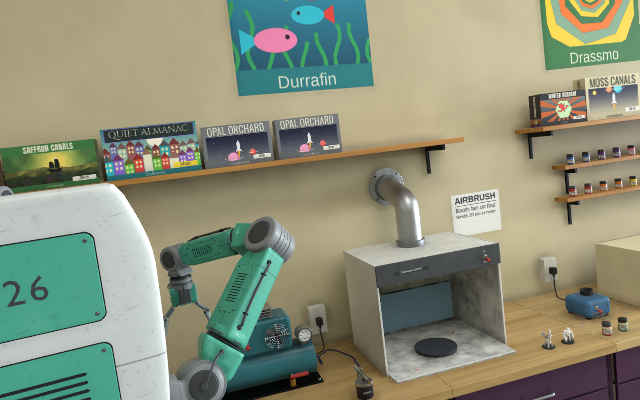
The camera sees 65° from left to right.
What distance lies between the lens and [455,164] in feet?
7.717

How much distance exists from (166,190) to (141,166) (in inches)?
7.72

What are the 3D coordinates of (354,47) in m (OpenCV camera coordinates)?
(0.150, -0.665, 2.177)

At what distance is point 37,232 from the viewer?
0.805 meters

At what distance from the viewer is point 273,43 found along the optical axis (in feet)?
6.826

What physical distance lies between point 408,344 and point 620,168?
1523 millimetres

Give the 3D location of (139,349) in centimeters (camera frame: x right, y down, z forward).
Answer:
(-32.6, 27.0, 90.3)

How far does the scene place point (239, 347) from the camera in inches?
44.75

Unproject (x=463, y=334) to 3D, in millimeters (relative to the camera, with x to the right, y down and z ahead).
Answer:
(612, 573, 2129)

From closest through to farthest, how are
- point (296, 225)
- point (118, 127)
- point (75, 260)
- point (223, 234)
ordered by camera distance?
point (75, 260), point (223, 234), point (118, 127), point (296, 225)

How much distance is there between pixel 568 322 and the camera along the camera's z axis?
7.021ft

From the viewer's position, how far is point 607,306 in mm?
2145

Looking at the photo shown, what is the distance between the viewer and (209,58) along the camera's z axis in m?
2.018

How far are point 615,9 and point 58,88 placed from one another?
8.636 ft

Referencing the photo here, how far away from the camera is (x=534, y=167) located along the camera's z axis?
2473mm

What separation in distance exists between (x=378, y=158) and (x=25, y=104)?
142.0cm

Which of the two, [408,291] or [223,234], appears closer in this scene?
[223,234]

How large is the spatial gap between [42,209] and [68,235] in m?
0.058

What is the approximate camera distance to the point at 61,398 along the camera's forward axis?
33.65 inches

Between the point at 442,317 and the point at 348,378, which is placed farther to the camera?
the point at 442,317

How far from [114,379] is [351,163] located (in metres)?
1.496

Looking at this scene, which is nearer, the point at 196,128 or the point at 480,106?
the point at 196,128

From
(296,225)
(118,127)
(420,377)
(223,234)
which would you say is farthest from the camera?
(296,225)
